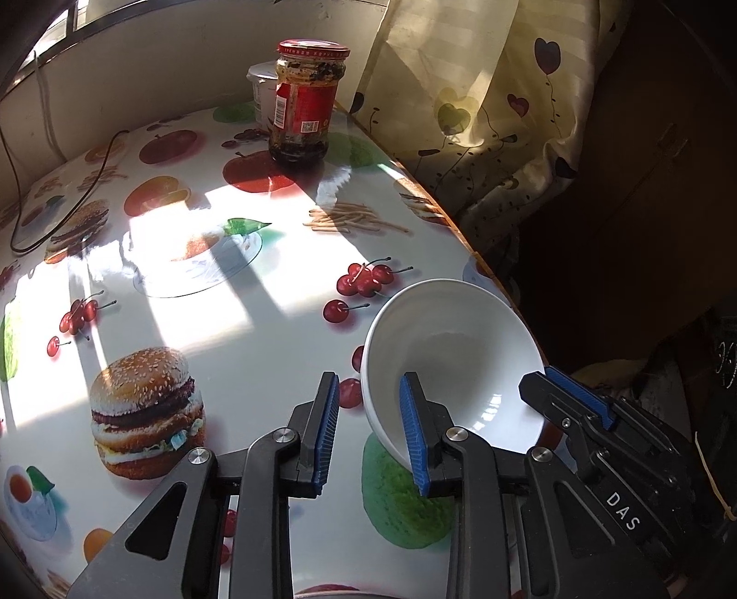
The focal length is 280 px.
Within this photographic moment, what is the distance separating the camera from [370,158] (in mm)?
305

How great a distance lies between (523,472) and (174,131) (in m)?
0.472

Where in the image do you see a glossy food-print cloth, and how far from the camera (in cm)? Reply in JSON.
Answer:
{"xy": [258, 332], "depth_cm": 17.6}

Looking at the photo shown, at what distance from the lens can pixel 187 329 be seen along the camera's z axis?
0.535 feet

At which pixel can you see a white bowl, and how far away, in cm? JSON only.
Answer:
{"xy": [454, 355], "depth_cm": 16.0}

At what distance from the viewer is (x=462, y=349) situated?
16.0 centimetres

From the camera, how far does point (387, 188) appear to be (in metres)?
0.281

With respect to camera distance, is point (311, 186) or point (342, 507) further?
point (311, 186)

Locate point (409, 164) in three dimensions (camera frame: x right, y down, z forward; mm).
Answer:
(69, -237, 415)

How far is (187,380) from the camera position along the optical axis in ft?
0.485

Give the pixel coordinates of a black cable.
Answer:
[73, 212]

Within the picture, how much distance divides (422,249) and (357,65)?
0.362m

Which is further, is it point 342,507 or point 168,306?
point 168,306

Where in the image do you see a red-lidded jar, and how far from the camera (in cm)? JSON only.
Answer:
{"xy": [304, 102], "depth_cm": 20.2}

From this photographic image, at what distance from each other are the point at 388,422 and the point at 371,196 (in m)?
0.219

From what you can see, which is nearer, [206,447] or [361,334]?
[206,447]

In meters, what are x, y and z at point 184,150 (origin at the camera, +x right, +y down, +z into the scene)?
(-0.220, -0.192, 0.249)

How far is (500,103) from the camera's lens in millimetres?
351

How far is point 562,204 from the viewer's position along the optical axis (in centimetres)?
63.7

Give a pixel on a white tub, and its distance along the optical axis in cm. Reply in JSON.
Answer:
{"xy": [264, 90], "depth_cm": 23.0}

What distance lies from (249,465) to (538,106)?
1.925ft

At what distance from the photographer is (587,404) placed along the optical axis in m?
0.114
